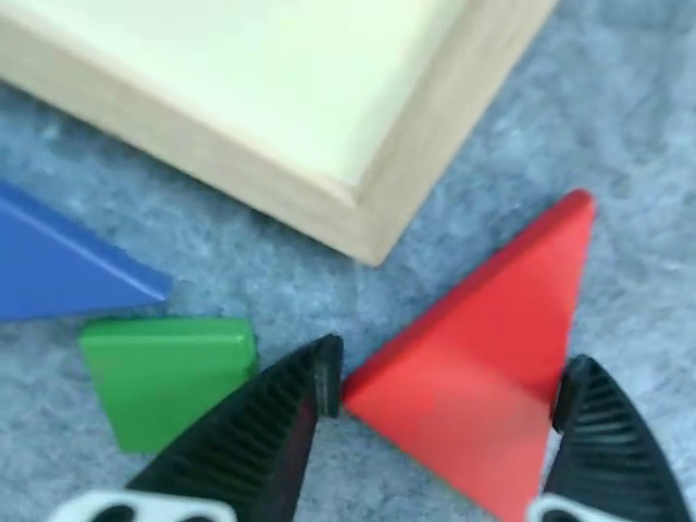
**dist the green square at 164,371 to the red triangle at 479,360?
a. 14.3 centimetres
b. 65.4 centimetres
c. 6.7 centimetres
d. 30.5 centimetres**
c

**Distance from camera: which is greater, the surface at 199,216 or the surface at 406,476?
a. the surface at 406,476
b. the surface at 199,216**
a

**How far is the red triangle at 479,360 from me, looking through this camera?
a. 15.5 centimetres
b. 10.3 centimetres
c. 6.9 centimetres
d. 23.2 centimetres**
b

